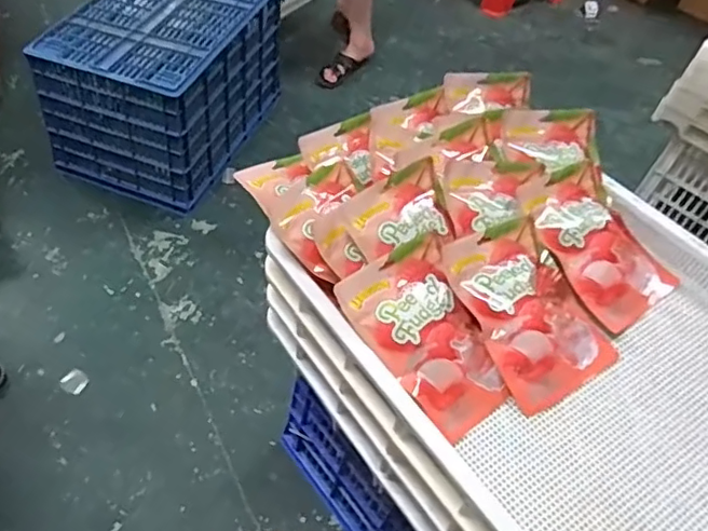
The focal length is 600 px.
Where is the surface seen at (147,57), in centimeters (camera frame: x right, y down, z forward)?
(-52.0, -52.4, 144.4)

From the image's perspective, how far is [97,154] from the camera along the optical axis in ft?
5.387

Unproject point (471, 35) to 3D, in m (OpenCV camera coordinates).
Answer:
(0.433, -0.885, 2.406)

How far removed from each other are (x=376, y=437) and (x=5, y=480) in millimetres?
870

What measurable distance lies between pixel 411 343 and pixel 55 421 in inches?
36.57

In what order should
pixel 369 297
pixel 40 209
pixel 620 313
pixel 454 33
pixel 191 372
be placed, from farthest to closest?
pixel 454 33 > pixel 40 209 > pixel 191 372 > pixel 620 313 > pixel 369 297

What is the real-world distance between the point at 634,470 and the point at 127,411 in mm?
1003

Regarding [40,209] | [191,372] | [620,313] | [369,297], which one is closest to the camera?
[369,297]

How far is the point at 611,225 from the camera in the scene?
2.789 feet

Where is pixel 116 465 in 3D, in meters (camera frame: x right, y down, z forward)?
(-0.505, 0.426, 1.215)

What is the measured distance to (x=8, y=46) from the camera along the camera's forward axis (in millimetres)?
2259

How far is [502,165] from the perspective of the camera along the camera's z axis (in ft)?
2.826

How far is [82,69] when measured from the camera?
137.8 centimetres

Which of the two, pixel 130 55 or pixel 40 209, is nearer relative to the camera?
pixel 130 55

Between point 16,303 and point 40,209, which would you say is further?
point 40,209

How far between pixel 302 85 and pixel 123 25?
82.5cm

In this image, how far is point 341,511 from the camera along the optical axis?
1.203 meters

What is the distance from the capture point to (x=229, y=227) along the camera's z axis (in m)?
1.689

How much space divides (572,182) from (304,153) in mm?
374

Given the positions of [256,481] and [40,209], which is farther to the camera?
[40,209]

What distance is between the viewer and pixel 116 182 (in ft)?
5.440

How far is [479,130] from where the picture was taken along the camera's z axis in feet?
2.883

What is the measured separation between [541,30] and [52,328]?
2326 millimetres
